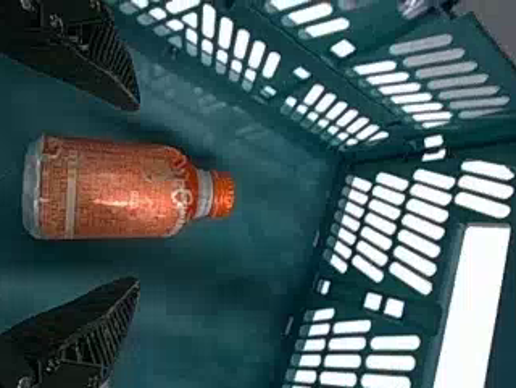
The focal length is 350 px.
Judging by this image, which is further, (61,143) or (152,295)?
(152,295)

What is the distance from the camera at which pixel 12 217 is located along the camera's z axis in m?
0.259

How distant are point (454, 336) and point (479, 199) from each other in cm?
9.5

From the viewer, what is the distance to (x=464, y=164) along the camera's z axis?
258 mm

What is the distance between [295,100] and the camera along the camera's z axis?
0.303 m

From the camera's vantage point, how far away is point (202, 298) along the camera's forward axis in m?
0.318

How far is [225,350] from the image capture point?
0.325 meters

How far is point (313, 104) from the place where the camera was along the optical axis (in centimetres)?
29.8

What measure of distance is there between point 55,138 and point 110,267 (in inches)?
4.61

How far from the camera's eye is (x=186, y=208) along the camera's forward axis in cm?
24.0

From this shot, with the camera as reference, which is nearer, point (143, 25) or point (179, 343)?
point (143, 25)

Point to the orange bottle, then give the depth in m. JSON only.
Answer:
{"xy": [110, 189], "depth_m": 0.215}

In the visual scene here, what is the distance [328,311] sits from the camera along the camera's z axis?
0.321 metres

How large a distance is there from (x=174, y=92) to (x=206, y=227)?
4.78 inches

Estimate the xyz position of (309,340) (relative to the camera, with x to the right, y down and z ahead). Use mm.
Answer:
(49, 139, 331)

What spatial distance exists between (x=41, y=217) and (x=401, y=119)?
25.7cm

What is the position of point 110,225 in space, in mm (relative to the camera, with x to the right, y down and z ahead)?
(-91, 20, 221)
